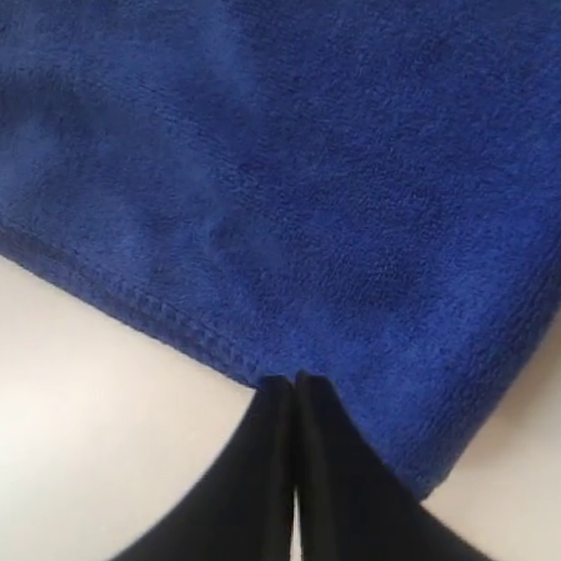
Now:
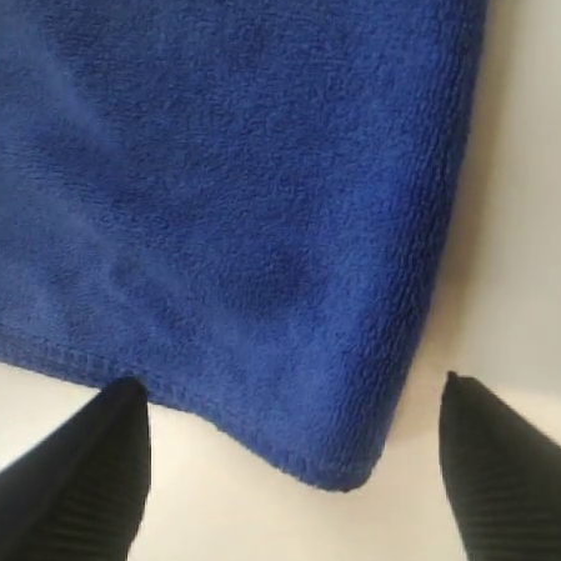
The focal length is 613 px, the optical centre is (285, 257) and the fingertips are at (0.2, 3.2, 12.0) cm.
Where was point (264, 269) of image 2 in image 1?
[377, 269]
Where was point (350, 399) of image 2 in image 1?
[444, 414]
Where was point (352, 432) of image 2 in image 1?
[437, 447]
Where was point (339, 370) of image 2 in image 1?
[437, 384]
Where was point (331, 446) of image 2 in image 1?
[413, 454]
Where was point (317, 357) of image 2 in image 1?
[413, 367]
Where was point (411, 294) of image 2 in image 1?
[530, 330]
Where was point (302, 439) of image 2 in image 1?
[385, 439]
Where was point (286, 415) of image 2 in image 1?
[370, 413]
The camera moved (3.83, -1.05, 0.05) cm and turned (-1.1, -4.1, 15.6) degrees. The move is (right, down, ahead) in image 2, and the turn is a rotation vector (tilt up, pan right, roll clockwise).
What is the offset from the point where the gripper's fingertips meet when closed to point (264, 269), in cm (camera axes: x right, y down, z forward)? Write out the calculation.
In image 1: (377, 269)
Lens distortion: small
Without the rotation = (377, 269) rotated by (1.1, 4.1, -15.6) degrees = (420, 226)
Parallax in x = 420 - 264 = 156 px
Pixels from centre = 420 - 285 = 135 px
Depth = (focal length · move right - pixels from centre · move ahead) / parallax = (613 · 3.83 - 135 · 0.05) / 156 = (2347.79 - 6.75) / 156 = 2341.04 / 156 = 15.0 cm
Right of the camera = (x - centre x) · depth / focal length = (264 - 285) · 15.0 / 613 = -0.5 cm
Down from the camera = (y - centre y) · depth / focal length = (269 - 257) · 15.0 / 613 = 0.3 cm
From the fingertips = (right, down, depth) - fingertips = (-0.5, 0.3, 15.0) - (0.2, 3.2, 12.0) = (-0.7, -2.9, 3.0) cm
If I closed now, would that point be between the fingertips? no
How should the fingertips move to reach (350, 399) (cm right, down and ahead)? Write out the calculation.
In image 1: (444, 414)
Lens distortion: small
Without the rotation = (444, 414) rotated by (1.1, 4.1, -15.6) degrees = (526, 350)
Parallax in x = 526 - 350 = 176 px
Pixels from centre = 526 - 285 = 241 px
Depth = (focal length · move right - pixels from centre · move ahead) / parallax = (613 · 3.83 - 241 · 0.05) / 176 = (2347.79 - 12.05) / 176 = 2335.74 / 176 = 13.3 cm
Right of the camera = (x - centre x) · depth / focal length = (350 - 285) · 13.3 / 613 = 1.4 cm
Down from the camera = (y - centre y) · depth / focal length = (399 - 257) · 13.3 / 613 = 3.1 cm
From the fingertips = (right, down, depth) - fingertips = (1.4, 3.1, 13.3) - (0.2, 3.2, 12.0) = (1.2, -0.1, 1.3) cm
If I closed now, would that point be between the fingertips? maybe
